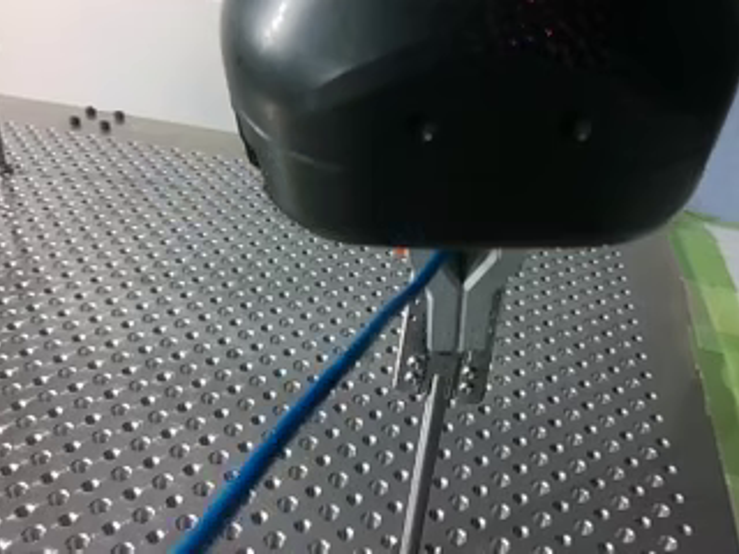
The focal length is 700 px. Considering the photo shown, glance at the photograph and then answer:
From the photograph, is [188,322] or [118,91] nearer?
[188,322]

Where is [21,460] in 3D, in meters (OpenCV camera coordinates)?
(-0.164, 0.087, 0.340)

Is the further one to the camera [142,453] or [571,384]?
[571,384]

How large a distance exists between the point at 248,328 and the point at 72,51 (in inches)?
36.70

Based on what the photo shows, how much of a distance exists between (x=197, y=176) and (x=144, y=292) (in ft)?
0.601

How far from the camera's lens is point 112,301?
457 mm

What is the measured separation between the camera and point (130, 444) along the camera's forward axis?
354 millimetres

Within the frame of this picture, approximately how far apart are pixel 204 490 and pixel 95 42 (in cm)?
102.6

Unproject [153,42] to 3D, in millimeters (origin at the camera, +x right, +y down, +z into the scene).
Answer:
(-348, -379, 1172)

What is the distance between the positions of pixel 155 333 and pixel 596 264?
33.6cm

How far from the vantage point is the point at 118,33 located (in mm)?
1161

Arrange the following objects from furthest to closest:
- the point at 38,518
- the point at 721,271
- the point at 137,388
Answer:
the point at 721,271 > the point at 137,388 > the point at 38,518

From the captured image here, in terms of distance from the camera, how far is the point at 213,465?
34.6 centimetres

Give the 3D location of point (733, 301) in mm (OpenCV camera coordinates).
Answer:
(276, 18, 522)

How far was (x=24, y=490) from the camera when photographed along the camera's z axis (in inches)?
12.96

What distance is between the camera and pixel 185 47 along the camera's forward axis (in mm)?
1178

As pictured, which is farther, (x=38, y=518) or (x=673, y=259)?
(x=673, y=259)

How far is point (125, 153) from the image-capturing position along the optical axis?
649mm

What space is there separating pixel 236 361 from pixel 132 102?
0.952 metres

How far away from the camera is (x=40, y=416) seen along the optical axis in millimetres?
364

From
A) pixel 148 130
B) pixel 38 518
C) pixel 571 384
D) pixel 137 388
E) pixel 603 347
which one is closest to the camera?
pixel 38 518

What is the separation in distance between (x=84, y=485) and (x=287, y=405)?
4.16 inches

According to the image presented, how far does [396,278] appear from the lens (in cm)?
50.8
